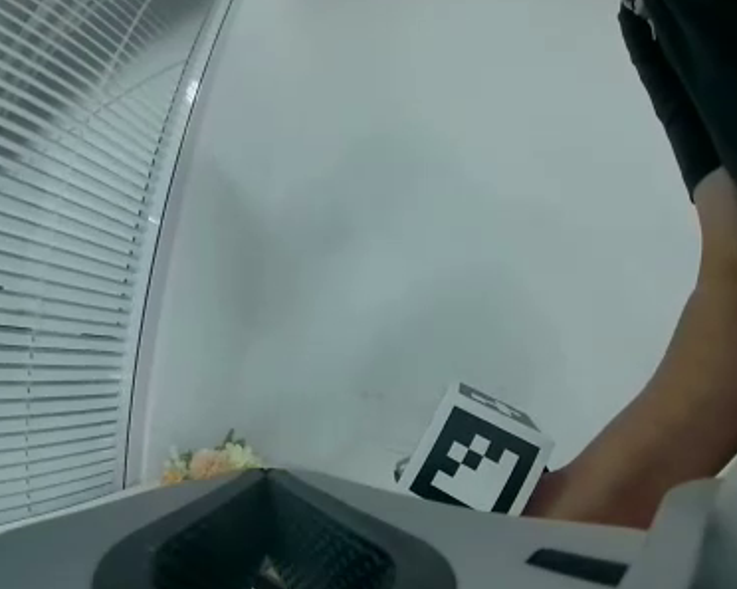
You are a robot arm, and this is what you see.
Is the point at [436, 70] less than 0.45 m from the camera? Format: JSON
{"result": false}

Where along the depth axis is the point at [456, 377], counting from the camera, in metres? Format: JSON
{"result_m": 0.578}

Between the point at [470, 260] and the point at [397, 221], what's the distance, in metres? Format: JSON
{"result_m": 0.164}

